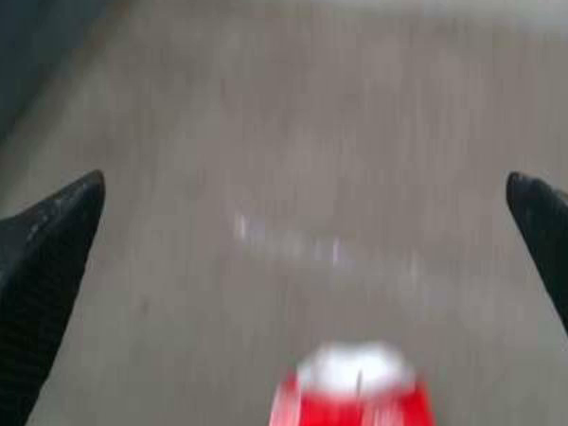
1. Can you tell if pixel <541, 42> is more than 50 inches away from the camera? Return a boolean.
false
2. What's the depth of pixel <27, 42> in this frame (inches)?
The camera is 26.8 inches from pixel <27, 42>.
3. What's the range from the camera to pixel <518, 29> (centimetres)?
70.0 centimetres from the camera.
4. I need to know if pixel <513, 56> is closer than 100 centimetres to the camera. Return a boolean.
true
